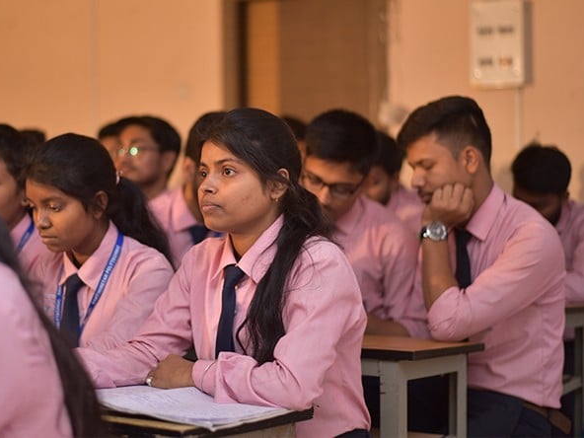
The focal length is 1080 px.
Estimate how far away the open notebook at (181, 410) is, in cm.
218.6
